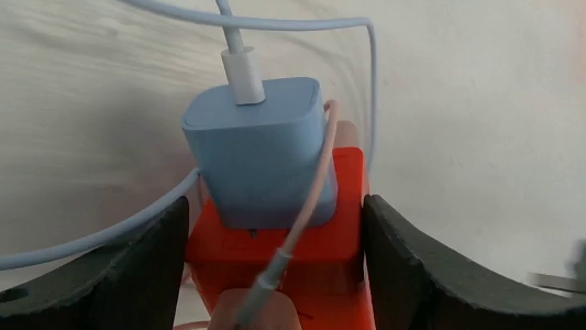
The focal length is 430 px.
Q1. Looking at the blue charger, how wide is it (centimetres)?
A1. 3.7 cm

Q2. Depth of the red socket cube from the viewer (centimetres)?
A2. 13.6 cm

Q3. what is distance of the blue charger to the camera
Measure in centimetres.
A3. 12.1 cm

